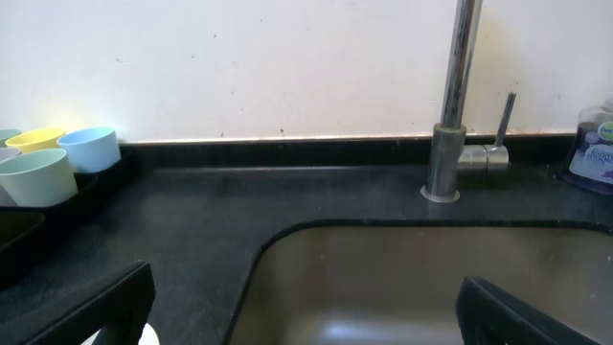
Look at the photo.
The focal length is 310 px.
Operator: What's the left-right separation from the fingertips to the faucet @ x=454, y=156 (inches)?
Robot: That's 6.8 inches right.
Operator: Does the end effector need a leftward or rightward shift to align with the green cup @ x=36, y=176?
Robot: Confirmed: left.
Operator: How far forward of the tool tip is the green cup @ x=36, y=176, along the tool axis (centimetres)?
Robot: Roughly 25.3 centimetres.
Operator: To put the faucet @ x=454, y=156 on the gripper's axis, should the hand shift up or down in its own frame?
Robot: It's down in the gripper's frame.
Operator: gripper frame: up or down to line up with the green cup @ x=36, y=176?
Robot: You'd move down.
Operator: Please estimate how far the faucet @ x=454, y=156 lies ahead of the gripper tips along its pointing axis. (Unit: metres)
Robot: It's 0.275 metres.
